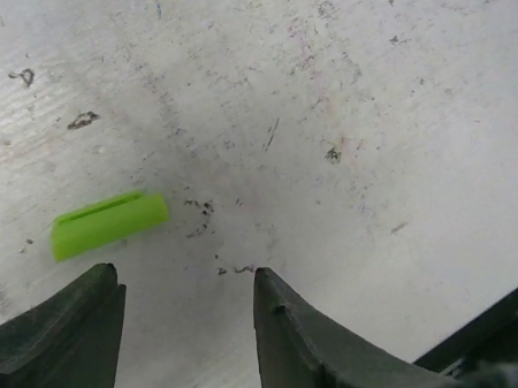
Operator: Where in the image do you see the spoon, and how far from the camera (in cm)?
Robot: no spoon visible
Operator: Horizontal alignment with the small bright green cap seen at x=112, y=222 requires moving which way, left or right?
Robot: left
